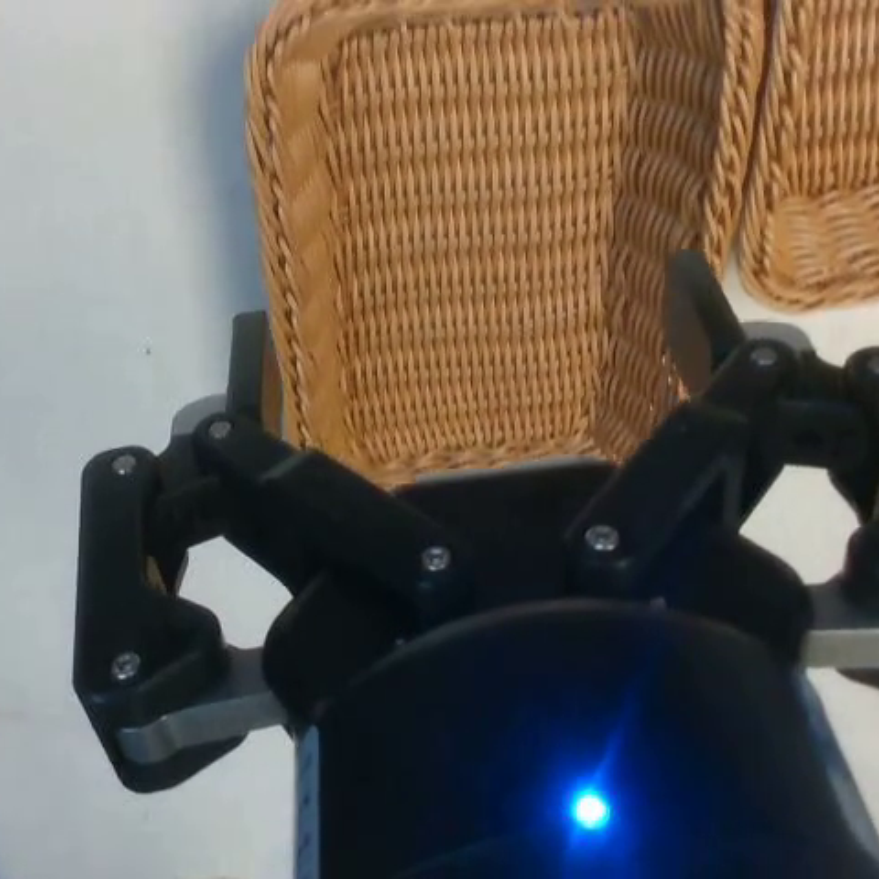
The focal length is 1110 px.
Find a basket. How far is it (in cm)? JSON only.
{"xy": [484, 173], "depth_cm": 50.6}
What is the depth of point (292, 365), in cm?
50.4
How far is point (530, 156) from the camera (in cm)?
50.2
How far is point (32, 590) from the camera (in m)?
0.67
